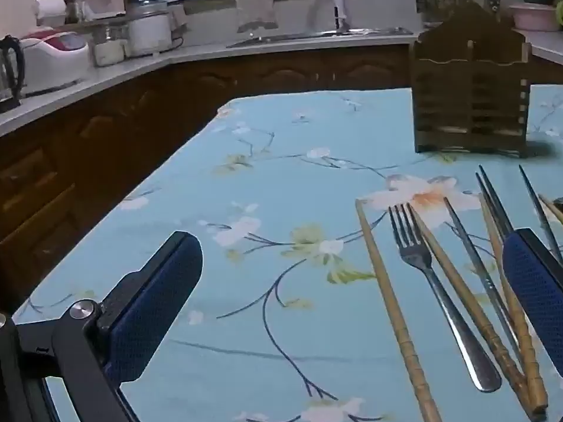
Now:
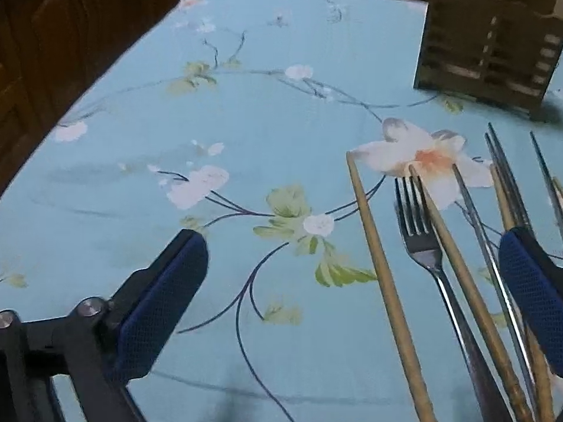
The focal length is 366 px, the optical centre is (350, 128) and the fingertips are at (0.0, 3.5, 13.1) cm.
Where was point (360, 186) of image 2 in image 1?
[365, 220]
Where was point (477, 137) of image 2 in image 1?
[468, 177]
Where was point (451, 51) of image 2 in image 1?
[439, 113]
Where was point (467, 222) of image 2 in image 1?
[455, 235]
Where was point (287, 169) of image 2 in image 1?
[306, 214]
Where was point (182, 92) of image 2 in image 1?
[224, 174]
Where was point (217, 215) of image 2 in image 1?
[252, 247]
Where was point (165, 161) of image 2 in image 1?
[212, 217]
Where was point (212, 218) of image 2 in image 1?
[248, 249]
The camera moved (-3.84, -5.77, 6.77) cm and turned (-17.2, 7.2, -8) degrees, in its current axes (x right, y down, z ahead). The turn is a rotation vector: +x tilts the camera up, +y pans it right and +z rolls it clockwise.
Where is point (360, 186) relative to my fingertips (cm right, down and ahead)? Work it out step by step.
Same point in image 1: (365, 220)
Lens distortion: small
Corrected for the turn = (365, 220) rotated by (17.2, -7.2, 8) degrees = (314, 107)
Shift in y = 107 - 186 = -79 px
Pixels from centre = 107 - 128 = -21 px
Depth = (focal length * move down - pixels from centre * move ahead) / shift = (366 * (-5.77) - (-21) * 6.77) / (-79) = (-2111.82 - (-142.17)) / (-79) = -1969.65 / (-79) = 24.9 cm
Right of the camera = (x - centre x) * depth / focal length = (360 - 350) * 24.9 / 366 = 0.7 cm
Down from the camera = (y - centre y) * depth / focal length = (186 - 128) * 24.9 / 366 = 3.9 cm
Offset = (right, down, depth) - fingertips = (0.7, 3.9, 24.9) - (0.0, 3.5, 13.1) = (0.7, 0.4, 11.8) cm
Between the fingers? no
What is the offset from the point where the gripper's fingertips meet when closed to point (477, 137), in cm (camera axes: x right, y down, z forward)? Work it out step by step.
Same point in image 1: (468, 177)
Lens distortion: small
Corrected for the turn = (468, 177) rotated by (17.2, -7.2, 8) degrees = (419, 79)
Shift in x = 419 - 477 = -58 px
Pixels from centre = 419 - 350 = 69 px
Depth = (focal length * move right - pixels from centre * move ahead) / shift = (366 * (-3.84) - 69 * 6.77) / (-58) = (-1405.44 - 467.13) / (-58) = -1872.57 / (-58) = 32.3 cm
Right of the camera ≈ 11.8 cm
Down from the camera ≈ 0.9 cm
Offset = (right, down, depth) - fingertips = (11.8, 0.9, 32.3) - (0.0, 3.5, 13.1) = (11.8, -2.6, 19.2) cm
Between the fingers? no
